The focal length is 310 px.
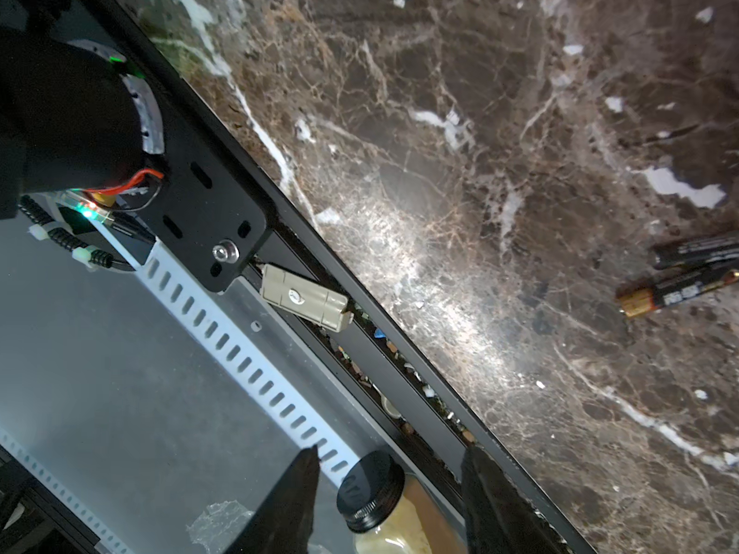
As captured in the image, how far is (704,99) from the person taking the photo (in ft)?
0.37

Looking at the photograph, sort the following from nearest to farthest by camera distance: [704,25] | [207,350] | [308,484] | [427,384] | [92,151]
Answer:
[308,484] < [704,25] < [92,151] < [427,384] < [207,350]

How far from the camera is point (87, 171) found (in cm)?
14.9

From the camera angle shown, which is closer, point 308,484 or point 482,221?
point 308,484

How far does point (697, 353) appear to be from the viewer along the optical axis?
0.445 feet

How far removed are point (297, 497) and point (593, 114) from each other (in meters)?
0.16

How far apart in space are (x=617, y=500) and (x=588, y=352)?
0.313 feet

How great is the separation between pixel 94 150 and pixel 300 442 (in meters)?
0.20

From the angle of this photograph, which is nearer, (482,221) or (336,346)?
(482,221)

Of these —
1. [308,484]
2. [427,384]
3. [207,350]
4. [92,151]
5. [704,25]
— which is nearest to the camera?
[308,484]

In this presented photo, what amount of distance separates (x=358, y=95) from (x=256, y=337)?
0.15 m

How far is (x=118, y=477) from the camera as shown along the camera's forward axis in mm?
332

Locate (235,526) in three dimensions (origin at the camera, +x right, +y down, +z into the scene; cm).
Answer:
(-12.5, 22.1, 29.4)

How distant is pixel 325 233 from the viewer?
179 mm

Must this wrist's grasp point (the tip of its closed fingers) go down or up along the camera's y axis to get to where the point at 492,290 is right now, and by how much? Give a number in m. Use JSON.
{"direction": "up", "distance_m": 0.047}

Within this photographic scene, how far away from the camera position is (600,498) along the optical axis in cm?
17.3

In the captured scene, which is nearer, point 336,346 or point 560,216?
point 560,216

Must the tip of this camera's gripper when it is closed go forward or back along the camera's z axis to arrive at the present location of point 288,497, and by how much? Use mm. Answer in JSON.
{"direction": "back", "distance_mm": 22}

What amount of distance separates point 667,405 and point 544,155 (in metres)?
0.13

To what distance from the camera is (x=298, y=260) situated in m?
0.19

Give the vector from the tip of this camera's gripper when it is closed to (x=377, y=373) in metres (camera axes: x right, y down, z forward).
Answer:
(0.001, 0.004, 0.104)

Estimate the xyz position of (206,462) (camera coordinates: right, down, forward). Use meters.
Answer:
(-0.142, 0.153, 0.277)

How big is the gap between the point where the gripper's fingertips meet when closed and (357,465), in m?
0.13

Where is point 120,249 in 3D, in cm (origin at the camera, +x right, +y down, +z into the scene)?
(-17.7, -1.8, 23.5)

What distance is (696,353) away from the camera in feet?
0.45

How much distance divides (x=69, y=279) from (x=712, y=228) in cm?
40.2

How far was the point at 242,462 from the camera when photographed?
26.1 cm
